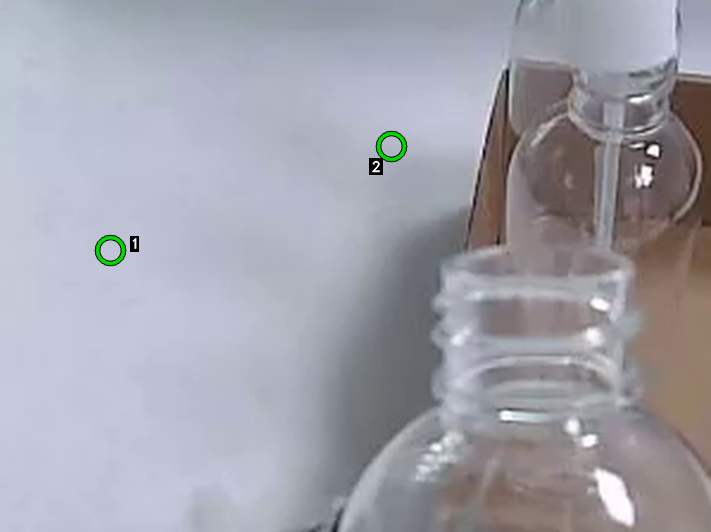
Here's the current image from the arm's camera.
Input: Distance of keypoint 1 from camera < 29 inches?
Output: Yep.
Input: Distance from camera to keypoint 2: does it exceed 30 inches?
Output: Nope.
